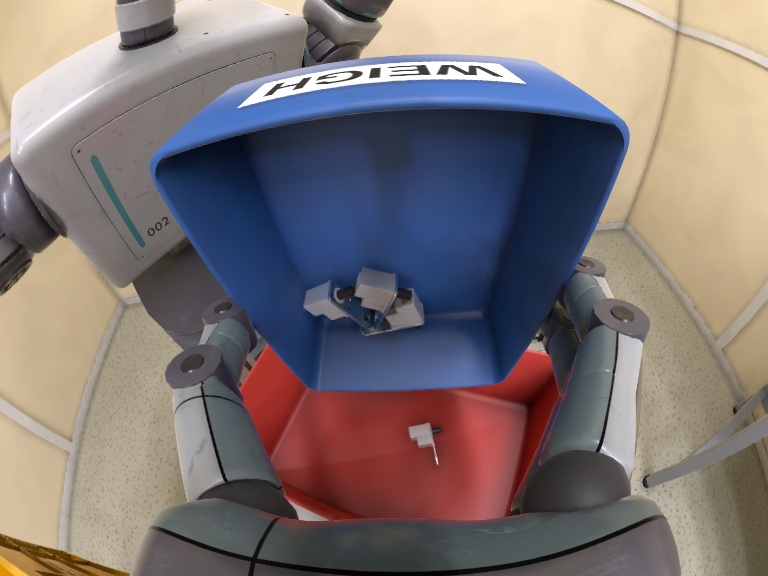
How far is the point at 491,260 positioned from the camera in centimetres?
16.3

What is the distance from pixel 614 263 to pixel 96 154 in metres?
1.81

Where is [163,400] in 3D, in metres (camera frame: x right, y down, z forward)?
(-0.912, 0.466, 0.996)

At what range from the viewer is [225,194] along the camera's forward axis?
0.10m

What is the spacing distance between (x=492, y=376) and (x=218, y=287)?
378 millimetres

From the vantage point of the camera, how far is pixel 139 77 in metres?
0.16

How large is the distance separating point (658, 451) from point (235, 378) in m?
1.28

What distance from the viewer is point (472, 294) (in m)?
0.19

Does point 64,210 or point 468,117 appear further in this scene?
point 64,210

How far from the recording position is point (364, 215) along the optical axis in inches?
5.50

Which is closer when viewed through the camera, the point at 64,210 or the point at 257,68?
the point at 64,210

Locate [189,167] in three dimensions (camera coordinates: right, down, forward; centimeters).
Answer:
(-5.7, -3.6, 7.4)

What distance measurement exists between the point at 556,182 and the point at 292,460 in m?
0.31

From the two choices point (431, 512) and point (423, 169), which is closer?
point (423, 169)

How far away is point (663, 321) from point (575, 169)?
1.55m

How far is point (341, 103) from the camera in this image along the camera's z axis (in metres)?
0.05

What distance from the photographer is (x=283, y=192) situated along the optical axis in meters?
0.13

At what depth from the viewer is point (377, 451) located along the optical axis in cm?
26.7

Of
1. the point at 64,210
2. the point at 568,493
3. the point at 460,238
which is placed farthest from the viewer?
the point at 64,210

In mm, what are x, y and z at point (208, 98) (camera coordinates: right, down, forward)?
(-184, -199, 246)

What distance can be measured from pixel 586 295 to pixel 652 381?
1301 millimetres

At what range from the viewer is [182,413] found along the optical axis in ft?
0.20

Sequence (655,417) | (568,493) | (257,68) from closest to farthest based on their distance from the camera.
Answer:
(568,493) → (257,68) → (655,417)
